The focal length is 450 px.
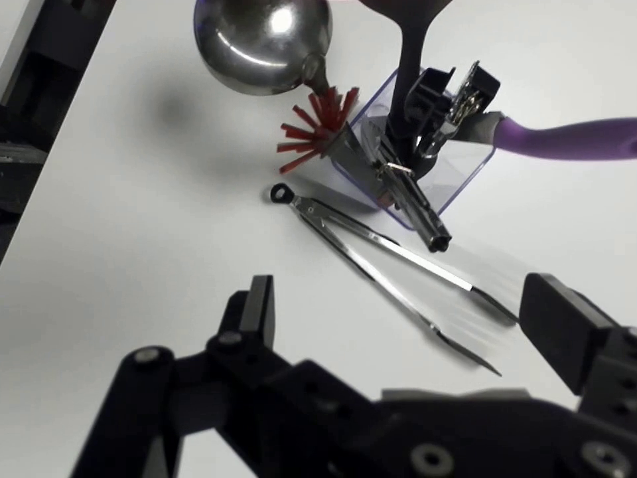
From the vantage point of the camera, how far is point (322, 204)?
1.734 ft

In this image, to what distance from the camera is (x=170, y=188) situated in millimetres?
534

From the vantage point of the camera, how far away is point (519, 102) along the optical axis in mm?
533

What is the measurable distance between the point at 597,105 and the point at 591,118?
0.015 meters

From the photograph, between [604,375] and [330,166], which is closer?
[604,375]

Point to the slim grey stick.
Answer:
[417,209]

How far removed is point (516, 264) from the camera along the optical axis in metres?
0.558

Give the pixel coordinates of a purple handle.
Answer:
[589, 140]

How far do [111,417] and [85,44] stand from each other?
0.616 m

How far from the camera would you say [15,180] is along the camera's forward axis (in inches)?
47.66

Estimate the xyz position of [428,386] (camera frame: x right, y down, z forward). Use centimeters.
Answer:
(13.9, 18.6, 57.7)

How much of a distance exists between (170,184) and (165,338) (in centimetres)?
18.9

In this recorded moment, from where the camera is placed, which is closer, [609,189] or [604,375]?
[604,375]

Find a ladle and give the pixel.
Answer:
(261,42)

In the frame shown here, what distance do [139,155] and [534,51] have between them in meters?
0.472

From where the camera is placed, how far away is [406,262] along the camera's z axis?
55.4cm

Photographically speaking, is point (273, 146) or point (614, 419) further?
point (273, 146)

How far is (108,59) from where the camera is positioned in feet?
1.679

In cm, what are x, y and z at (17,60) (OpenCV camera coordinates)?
(-34.5, -20.4, 51.4)

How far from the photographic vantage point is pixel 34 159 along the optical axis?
0.896 m
